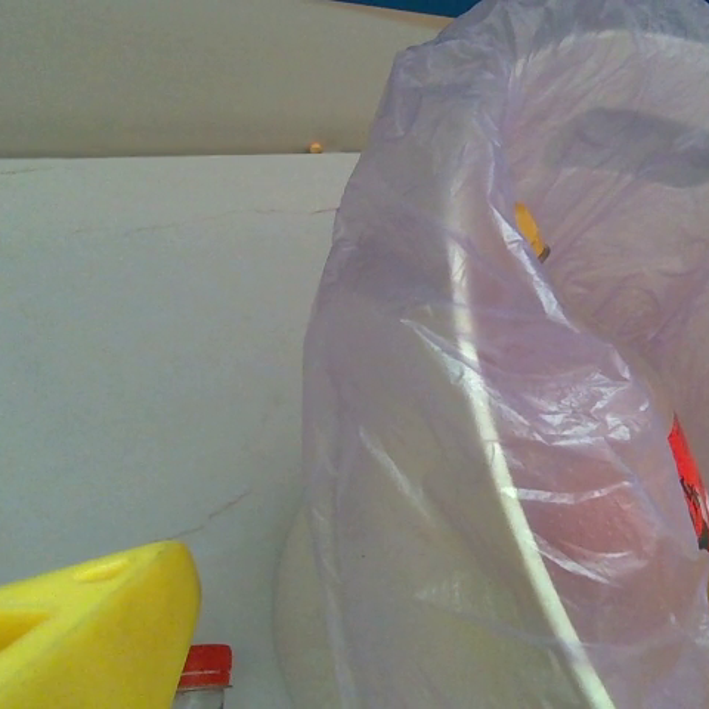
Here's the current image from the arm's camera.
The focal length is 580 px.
Please estimate how far the red cap seen at (206, 668) lies ahead of the gripper tips along its pointing axis. (in millimetres)
The red cap seen at (206, 668) is 109 mm ahead.
Shift the hand to face the red cap seen at (206, 668): how much over and up or down? (in millimetres)
Go 113 mm left and 177 mm down.
